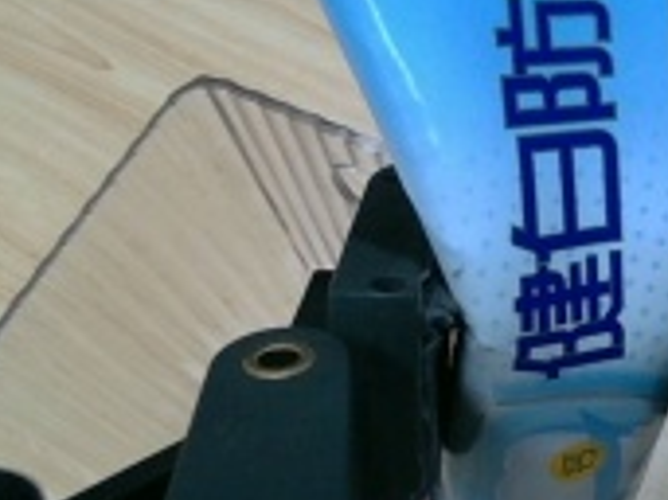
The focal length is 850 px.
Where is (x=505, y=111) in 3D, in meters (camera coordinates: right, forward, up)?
(0.015, 0.071, 0.012)

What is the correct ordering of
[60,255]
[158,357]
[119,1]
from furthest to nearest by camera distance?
[119,1]
[158,357]
[60,255]

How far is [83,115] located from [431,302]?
0.27 m

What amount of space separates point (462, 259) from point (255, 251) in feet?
0.34

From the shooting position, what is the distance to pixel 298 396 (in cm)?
7.0

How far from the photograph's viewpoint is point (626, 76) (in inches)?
2.71

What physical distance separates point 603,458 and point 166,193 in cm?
9.6

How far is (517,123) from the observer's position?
0.07m

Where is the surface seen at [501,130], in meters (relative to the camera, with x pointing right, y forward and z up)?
(0.014, 0.071, 0.010)

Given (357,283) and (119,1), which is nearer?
(357,283)

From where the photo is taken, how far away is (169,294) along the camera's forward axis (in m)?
0.17

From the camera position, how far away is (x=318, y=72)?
12.19 inches

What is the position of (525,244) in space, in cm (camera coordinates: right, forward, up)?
(1.7, 7.4, 0.0)

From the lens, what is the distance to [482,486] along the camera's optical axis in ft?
0.29

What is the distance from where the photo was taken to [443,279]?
81 mm

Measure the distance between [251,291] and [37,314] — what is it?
0.05 m

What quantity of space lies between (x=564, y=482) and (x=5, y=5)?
1.154 ft

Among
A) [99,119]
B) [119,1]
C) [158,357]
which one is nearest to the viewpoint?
[158,357]

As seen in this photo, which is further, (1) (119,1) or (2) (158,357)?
(1) (119,1)

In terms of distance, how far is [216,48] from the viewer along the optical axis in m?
0.33

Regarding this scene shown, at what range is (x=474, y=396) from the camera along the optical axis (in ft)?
0.27

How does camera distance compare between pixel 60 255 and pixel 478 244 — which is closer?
pixel 478 244
